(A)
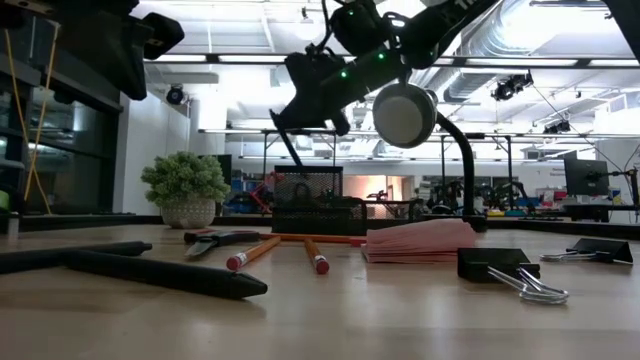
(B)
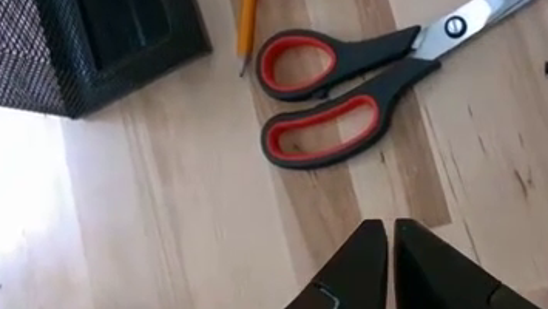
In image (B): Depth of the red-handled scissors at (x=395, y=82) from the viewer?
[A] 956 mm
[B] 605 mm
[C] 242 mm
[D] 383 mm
C
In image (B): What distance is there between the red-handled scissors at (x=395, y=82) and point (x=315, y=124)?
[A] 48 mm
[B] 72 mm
A
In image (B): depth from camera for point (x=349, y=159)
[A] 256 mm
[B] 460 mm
A
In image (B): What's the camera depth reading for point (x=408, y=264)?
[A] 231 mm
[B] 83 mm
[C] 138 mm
B
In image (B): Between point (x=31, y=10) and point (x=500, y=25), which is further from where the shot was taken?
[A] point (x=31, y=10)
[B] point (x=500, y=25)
A
